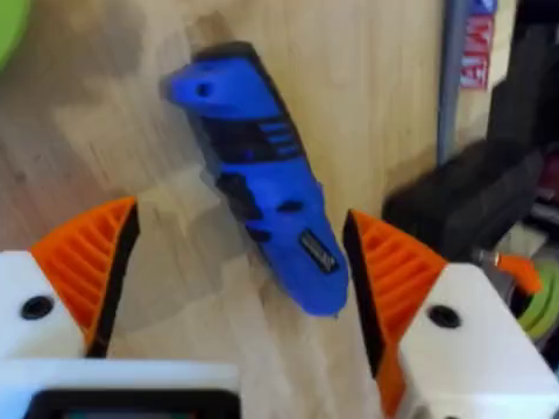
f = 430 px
The camera depth at the screwdriver is 21.4 cm.
The breadth of the screwdriver is about 4.7 cm.
